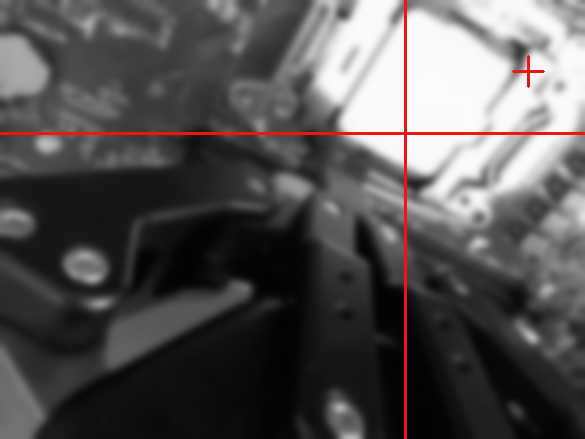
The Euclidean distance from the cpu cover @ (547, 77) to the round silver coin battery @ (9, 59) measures 162 mm.
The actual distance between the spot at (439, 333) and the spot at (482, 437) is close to 22 mm.
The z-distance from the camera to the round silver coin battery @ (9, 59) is 149 mm.
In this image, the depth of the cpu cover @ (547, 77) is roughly 150 mm.
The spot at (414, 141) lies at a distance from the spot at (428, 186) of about 19 mm.
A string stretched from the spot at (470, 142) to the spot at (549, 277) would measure 75 mm.
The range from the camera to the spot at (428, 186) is 169 mm.
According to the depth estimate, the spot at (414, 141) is 159 mm from the camera.
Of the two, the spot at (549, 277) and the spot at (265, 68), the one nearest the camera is the spot at (265, 68).
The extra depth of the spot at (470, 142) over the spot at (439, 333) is 72 mm.
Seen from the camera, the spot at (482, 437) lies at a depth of 70 mm.
